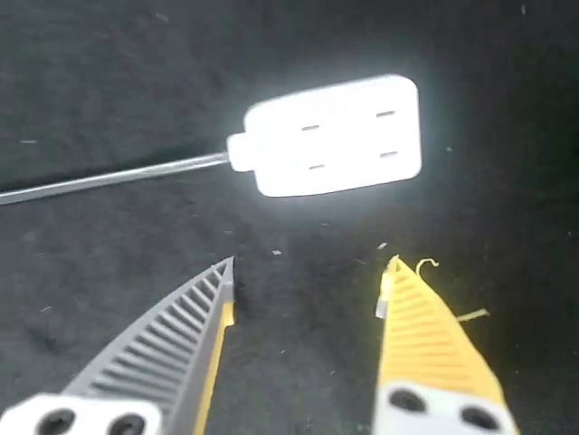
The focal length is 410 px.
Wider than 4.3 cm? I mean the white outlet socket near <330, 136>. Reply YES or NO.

NO.

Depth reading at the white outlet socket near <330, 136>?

About 12.1 cm.

